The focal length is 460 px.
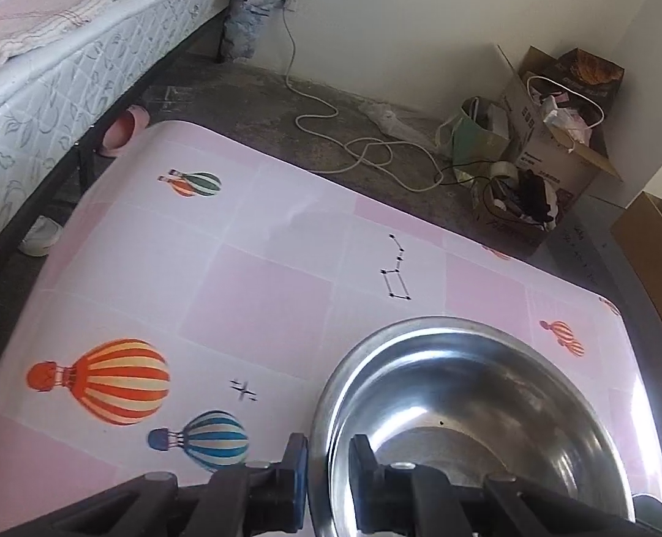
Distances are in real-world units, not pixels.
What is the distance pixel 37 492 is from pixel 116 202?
245 millimetres

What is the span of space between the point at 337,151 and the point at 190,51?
739 mm

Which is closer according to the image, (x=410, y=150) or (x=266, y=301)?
(x=266, y=301)

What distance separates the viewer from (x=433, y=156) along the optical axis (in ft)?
5.045

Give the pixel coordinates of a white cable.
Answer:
(361, 148)

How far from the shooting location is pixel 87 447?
230 millimetres

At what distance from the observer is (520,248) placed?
130.2 centimetres

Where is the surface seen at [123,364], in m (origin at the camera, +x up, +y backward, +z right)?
(-0.059, -0.273, -0.136)

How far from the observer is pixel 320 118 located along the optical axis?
1499 mm

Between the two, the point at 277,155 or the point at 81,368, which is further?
the point at 277,155

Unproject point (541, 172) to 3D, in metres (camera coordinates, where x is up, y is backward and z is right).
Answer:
(0.336, -1.373, 0.683)

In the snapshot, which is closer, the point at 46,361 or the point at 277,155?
the point at 46,361

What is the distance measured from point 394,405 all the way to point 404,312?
8.35 inches

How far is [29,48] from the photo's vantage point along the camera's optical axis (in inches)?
18.32

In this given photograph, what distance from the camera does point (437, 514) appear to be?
74mm

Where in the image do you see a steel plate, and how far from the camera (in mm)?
(471, 405), 188 mm

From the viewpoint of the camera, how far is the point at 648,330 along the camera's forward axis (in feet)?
2.345

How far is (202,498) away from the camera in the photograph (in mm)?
80

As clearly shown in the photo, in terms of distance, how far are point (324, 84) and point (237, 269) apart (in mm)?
1480
